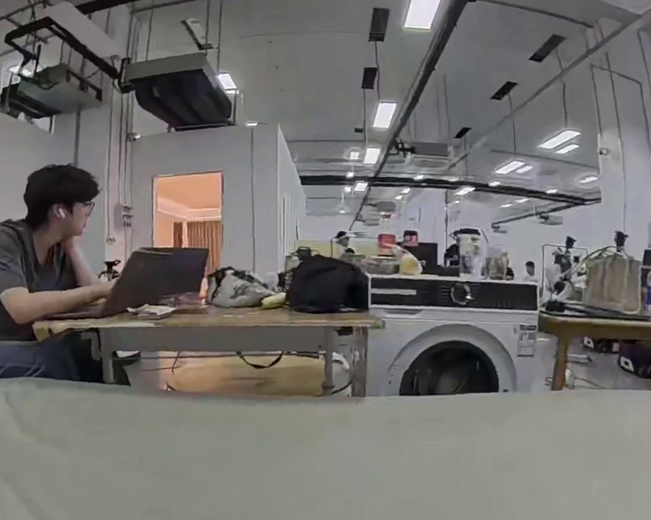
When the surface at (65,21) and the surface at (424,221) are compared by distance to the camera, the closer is the surface at (65,21).
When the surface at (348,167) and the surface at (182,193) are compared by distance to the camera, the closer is the surface at (182,193).
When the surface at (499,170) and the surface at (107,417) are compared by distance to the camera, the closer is the surface at (107,417).
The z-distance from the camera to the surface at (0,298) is 1.00 meters.
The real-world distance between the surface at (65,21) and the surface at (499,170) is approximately 8.07 meters.
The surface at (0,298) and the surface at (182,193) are 5.79 meters apart.
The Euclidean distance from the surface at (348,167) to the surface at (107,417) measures 8.00 meters.
